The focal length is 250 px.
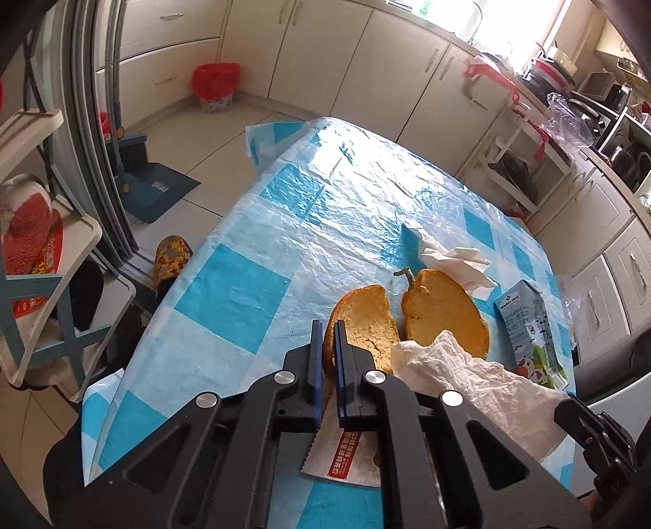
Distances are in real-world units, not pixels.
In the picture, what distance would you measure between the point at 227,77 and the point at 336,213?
1.185 m

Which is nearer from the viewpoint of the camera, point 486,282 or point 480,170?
point 486,282

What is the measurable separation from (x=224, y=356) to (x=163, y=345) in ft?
0.119

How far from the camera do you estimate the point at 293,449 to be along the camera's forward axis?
0.343 feet

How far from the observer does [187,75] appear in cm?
83.2

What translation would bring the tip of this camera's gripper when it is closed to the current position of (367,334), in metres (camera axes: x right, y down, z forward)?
(0.024, 0.004, 0.003)

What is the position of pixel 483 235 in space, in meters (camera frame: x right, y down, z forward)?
(0.216, -0.040, 0.288)

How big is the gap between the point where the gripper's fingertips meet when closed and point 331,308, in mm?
33

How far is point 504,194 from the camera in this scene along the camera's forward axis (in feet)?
2.959

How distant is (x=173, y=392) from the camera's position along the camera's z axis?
10.1cm

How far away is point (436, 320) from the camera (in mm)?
161

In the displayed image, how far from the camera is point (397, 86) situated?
90.3 centimetres

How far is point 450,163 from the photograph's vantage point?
3.590 ft

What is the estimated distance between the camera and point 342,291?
0.565ft

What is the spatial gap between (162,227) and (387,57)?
1.130 meters

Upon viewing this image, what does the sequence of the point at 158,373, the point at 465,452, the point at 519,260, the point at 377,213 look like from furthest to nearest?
the point at 519,260 → the point at 377,213 → the point at 158,373 → the point at 465,452

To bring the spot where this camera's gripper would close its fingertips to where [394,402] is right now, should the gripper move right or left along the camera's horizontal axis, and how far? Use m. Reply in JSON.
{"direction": "right", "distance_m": 0.021}

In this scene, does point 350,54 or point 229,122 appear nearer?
point 350,54

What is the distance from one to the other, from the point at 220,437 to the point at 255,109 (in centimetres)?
145.2

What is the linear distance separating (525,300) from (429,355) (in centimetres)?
15.2

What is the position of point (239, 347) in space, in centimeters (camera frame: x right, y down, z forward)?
(-4.6, 4.6, 12.8)

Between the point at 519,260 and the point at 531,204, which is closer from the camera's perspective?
the point at 519,260

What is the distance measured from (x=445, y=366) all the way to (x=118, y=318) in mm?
459

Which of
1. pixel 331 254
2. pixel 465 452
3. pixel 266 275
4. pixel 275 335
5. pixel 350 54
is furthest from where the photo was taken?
pixel 350 54

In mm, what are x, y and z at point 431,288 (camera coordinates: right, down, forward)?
(76, 17, 165)

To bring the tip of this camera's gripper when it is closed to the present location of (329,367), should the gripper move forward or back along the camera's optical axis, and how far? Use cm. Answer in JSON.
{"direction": "back", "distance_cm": 2.2}

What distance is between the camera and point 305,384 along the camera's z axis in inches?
2.98
